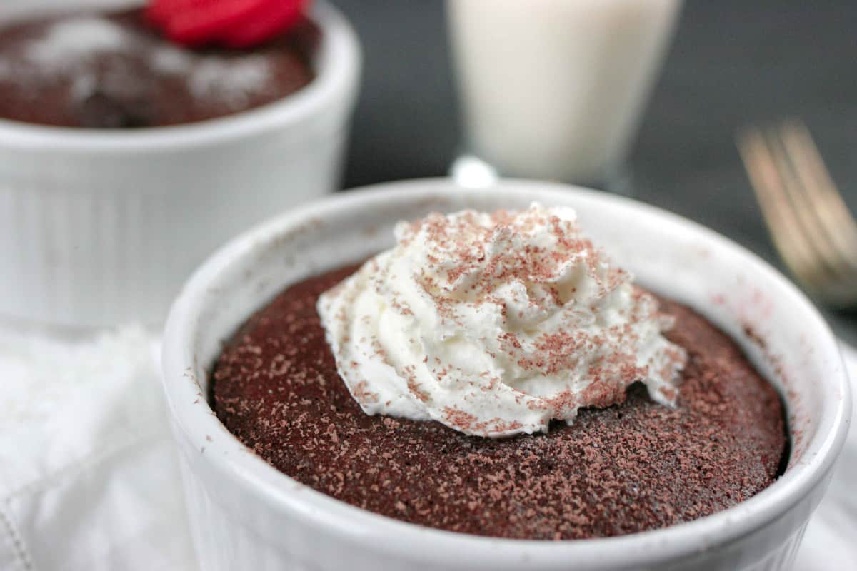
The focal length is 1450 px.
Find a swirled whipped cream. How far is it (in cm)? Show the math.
Location: (495, 325)
Endpoints: (321, 317), (683, 350)
Span in the image = √((683 - 321)² + (350 - 317)²) = 364 px
Physical span ≈ 5.0 cm
Depth = focal length × physical span / span in the image = 1450 × 5.0 / 364 = 19.9 cm
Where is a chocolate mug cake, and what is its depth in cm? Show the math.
Location: (519, 390)
Endpoints: (223, 352), (785, 425)
Span in the image = √((785 - 223)² + (425 - 352)²) = 567 px
Physical span ≈ 7.6 cm
Depth = focal length × physical span / span in the image = 1450 × 7.6 / 567 = 19.4 cm
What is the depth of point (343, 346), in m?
0.20
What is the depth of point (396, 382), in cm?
19.4
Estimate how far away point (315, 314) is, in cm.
21.5
